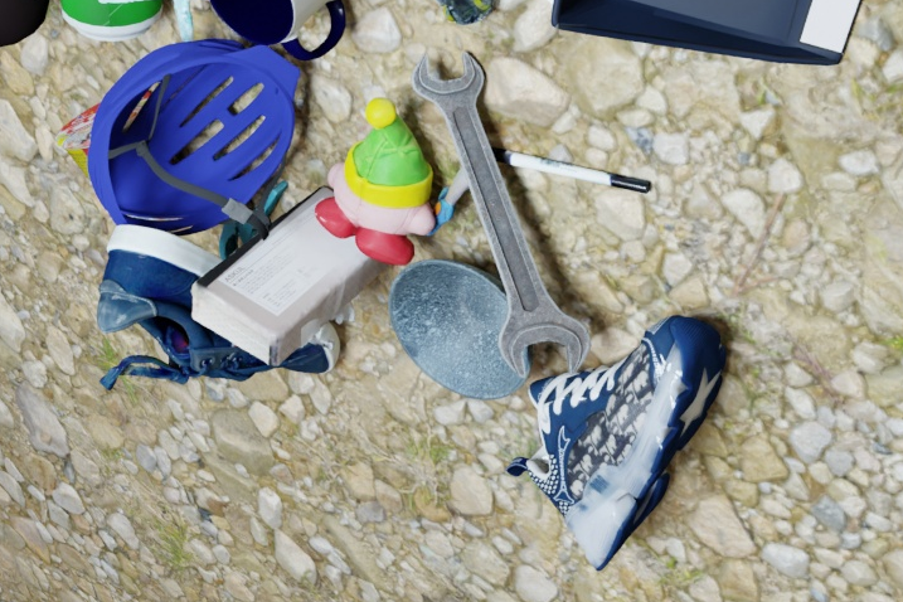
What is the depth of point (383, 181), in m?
0.890
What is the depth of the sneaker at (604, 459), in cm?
92.8
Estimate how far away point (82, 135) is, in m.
1.071
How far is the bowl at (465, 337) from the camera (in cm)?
97.2
